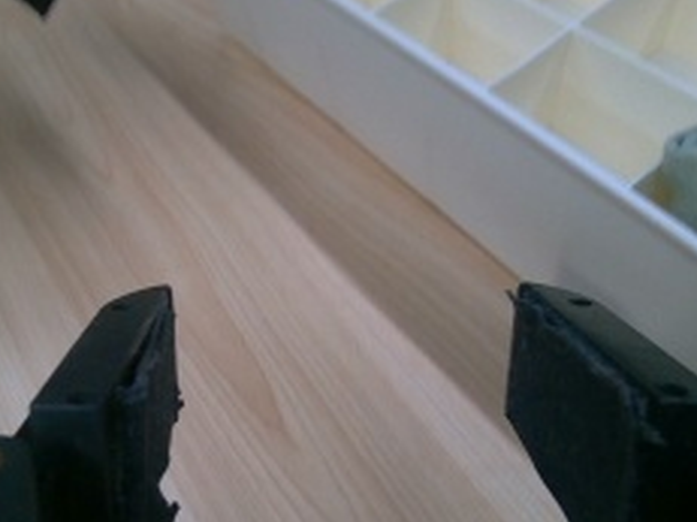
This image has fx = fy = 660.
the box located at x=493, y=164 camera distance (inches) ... 8
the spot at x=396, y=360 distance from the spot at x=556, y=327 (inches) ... 5
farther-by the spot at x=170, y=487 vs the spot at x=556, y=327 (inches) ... 5
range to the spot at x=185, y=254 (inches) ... 10
